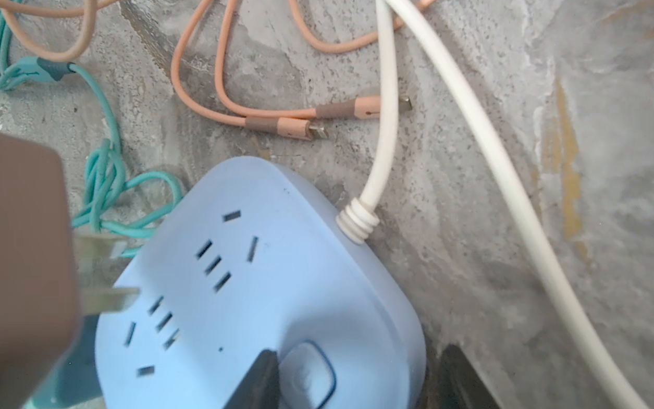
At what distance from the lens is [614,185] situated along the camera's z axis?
0.099 m

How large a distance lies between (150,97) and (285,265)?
5.38 inches

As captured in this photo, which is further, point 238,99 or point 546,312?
point 238,99

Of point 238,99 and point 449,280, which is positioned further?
point 238,99

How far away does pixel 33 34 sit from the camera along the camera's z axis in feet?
0.826

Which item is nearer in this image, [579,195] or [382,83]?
[579,195]

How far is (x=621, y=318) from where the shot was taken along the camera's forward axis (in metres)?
0.095

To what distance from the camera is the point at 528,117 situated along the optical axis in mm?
110

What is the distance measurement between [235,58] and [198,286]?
0.104m

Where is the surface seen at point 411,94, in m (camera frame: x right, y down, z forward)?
(0.032, -0.040, 0.129)

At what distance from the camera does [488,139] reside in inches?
4.32

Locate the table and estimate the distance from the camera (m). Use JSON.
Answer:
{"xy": [632, 188], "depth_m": 0.097}

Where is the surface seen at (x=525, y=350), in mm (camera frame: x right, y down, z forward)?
(59, 40, 105)

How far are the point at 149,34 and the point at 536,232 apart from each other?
214mm

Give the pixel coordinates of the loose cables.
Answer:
(226, 26)

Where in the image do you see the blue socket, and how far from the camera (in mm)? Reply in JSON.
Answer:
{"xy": [264, 275], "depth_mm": 110}

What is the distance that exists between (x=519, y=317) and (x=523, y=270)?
0.013m

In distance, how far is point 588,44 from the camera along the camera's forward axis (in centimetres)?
10.5

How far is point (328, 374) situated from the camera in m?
0.097

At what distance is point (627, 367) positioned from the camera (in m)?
0.094
